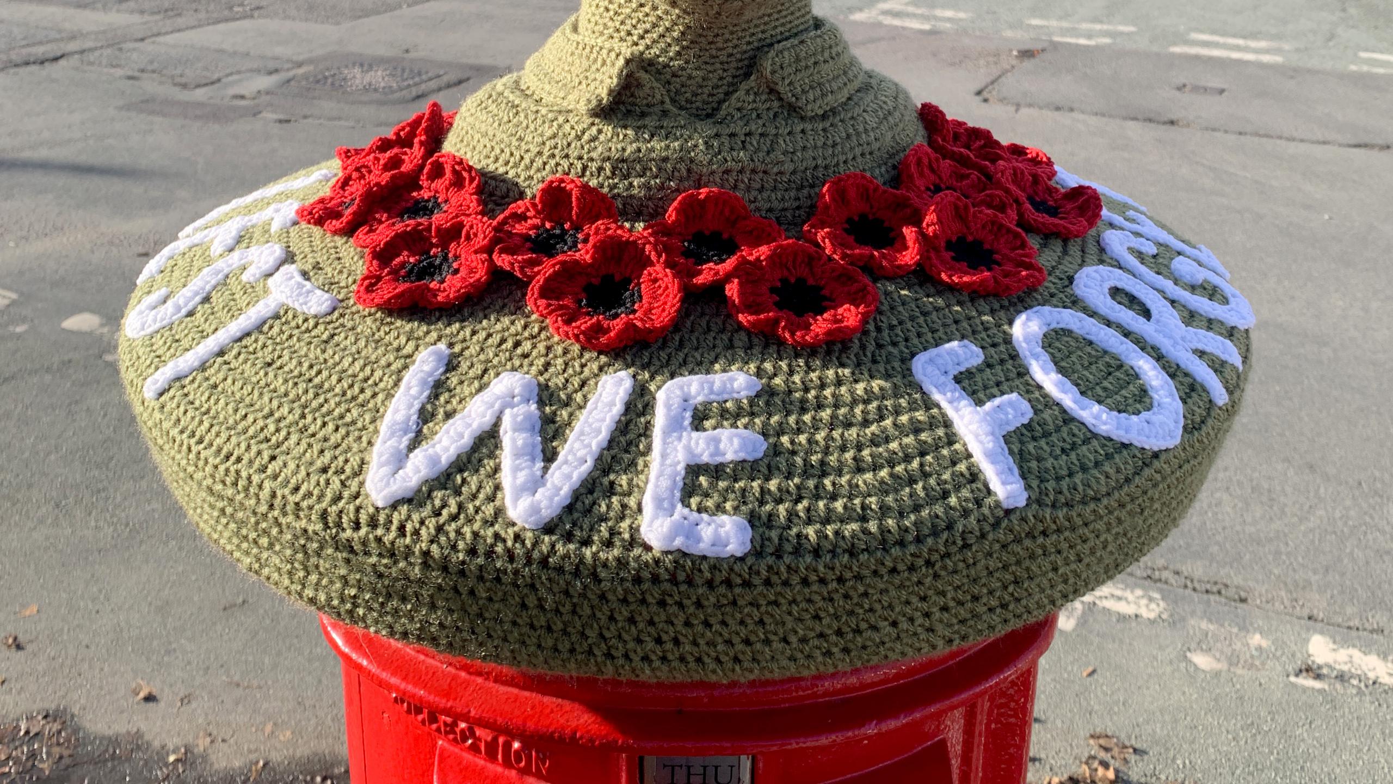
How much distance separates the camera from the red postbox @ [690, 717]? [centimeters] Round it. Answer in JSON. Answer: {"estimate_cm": 104}
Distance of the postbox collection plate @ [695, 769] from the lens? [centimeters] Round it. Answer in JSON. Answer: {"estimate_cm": 108}
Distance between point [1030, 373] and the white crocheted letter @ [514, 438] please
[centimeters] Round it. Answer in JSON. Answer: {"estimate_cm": 29}
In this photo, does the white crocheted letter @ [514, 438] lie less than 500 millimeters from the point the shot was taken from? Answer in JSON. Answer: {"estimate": false}
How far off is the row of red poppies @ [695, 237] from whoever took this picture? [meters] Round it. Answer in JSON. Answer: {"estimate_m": 1.05}
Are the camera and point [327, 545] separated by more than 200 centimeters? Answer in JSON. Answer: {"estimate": false}
